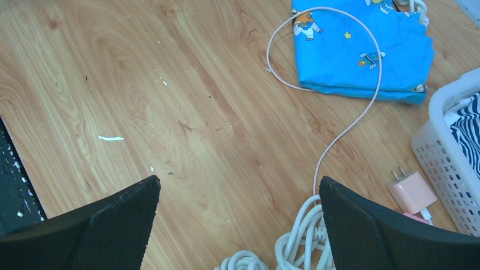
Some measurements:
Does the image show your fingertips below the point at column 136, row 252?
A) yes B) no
B
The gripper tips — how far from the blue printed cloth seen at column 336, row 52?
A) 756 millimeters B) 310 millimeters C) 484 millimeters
B
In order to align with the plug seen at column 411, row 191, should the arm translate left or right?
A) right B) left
A
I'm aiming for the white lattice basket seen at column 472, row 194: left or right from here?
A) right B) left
A
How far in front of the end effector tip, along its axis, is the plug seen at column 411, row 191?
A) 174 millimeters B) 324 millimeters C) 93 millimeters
C
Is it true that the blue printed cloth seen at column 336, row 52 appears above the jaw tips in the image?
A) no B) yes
B
